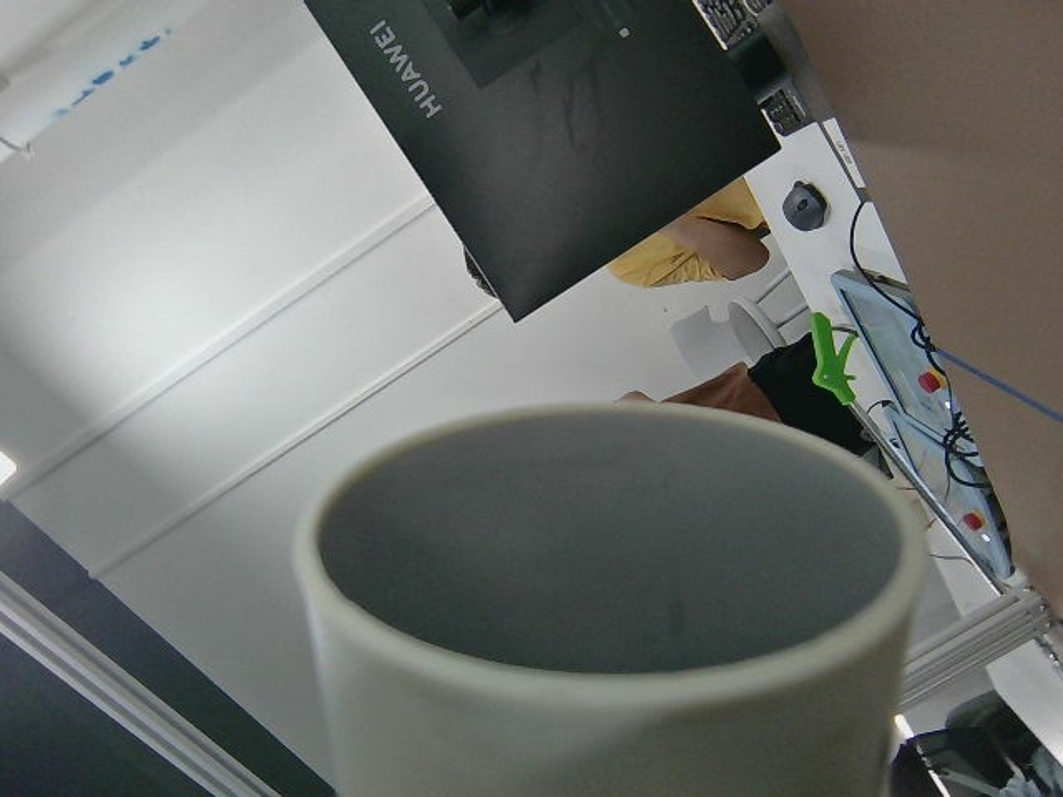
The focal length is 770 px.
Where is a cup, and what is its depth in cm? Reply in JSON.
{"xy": [617, 583], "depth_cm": 14.9}
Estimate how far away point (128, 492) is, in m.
2.782
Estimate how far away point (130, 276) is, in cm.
253.0
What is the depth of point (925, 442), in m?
1.262
